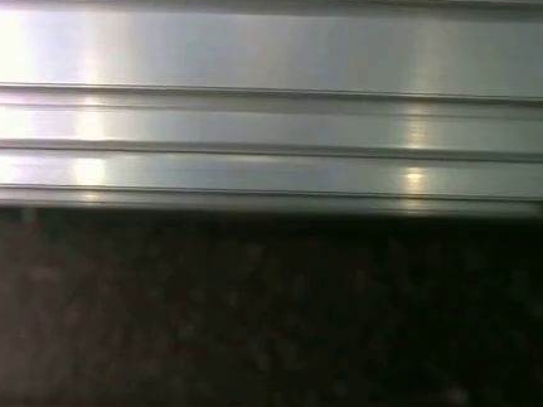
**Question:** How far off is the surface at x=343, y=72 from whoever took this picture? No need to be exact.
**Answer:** around 20 cm

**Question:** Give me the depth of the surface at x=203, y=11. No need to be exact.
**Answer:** around 20 cm

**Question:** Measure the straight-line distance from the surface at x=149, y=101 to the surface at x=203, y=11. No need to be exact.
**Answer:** around 4 cm

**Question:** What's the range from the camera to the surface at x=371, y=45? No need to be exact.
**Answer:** around 20 cm

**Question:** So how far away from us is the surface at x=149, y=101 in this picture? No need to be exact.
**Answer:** around 21 cm

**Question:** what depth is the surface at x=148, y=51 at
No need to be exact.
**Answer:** around 20 cm

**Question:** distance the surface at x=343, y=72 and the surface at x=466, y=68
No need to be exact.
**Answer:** around 5 cm

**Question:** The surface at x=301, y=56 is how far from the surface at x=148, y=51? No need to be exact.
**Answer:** around 6 cm

